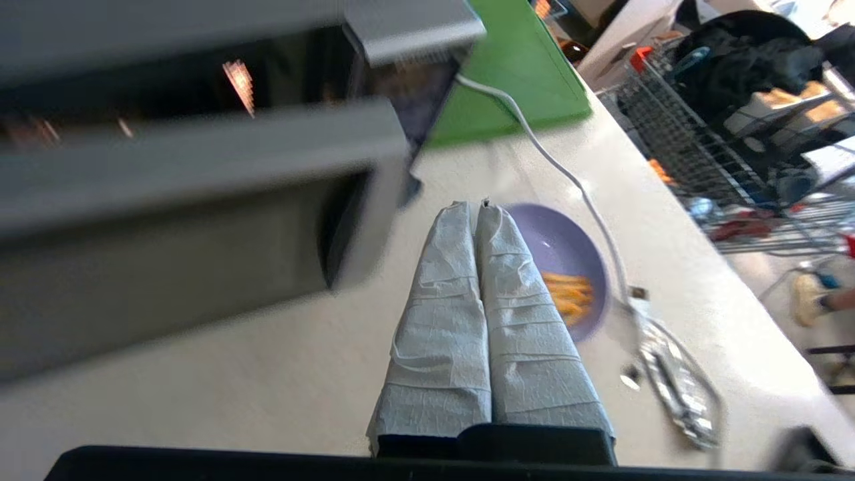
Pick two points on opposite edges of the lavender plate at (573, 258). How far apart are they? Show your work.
Real size ≈ 7.3 cm
Edge pixels: (548, 271), (595, 247)
Size in pixels = sqrt((595 - 548)^2 + (271 - 247)^2) = 53 px
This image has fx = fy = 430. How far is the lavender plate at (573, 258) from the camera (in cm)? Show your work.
Distance = focal length * real size / size in pixels = 430 * 7.3 / 53 = 59.2 cm
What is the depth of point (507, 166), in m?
0.65
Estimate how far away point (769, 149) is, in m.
1.01
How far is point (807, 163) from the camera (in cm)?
94.4
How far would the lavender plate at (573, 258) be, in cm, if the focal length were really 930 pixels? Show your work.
Distance = focal length * real size / size in pixels = 930 * 7.3 / 53 = 128.1 cm
